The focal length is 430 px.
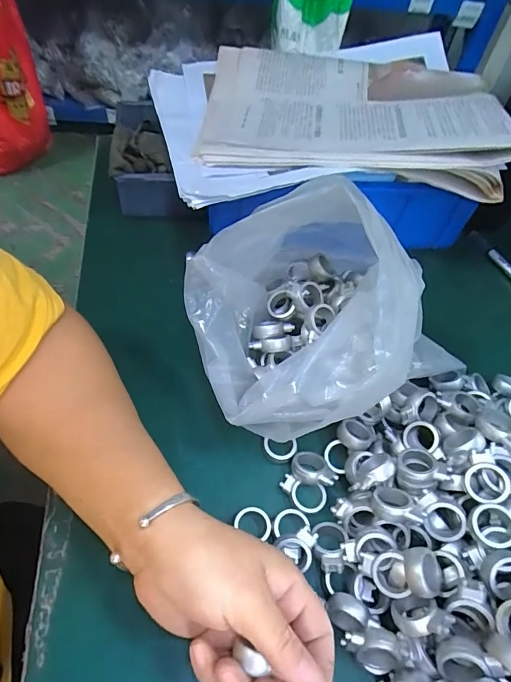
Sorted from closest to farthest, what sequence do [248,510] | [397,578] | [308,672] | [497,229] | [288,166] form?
1. [308,672]
2. [397,578]
3. [248,510]
4. [288,166]
5. [497,229]

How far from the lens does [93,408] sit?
265mm

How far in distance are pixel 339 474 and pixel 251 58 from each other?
42.9cm

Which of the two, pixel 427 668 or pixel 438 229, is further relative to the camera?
pixel 438 229

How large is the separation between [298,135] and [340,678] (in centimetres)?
41.8

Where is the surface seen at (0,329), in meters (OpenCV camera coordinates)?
(-0.143, -0.006, 0.235)

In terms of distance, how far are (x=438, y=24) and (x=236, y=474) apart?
1.747m

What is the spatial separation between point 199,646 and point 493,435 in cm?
22.8

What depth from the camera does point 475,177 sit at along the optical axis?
1.254 feet

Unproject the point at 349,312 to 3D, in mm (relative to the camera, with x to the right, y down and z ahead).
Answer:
(61, -19, 283)

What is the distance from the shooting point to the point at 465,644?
0.224m

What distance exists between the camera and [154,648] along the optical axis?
245mm

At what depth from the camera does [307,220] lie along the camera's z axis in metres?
0.307

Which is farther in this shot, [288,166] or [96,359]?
[288,166]

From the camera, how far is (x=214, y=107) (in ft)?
1.449

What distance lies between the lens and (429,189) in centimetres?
41.8

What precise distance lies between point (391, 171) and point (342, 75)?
0.145 meters

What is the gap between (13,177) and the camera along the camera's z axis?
1934mm

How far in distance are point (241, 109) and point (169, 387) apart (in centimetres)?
28.3

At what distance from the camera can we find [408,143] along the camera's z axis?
37.7cm

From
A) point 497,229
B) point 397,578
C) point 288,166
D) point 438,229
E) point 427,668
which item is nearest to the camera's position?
point 427,668

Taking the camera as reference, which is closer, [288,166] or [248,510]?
[248,510]

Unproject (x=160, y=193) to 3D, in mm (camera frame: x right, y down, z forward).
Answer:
(-99, -152, 447)
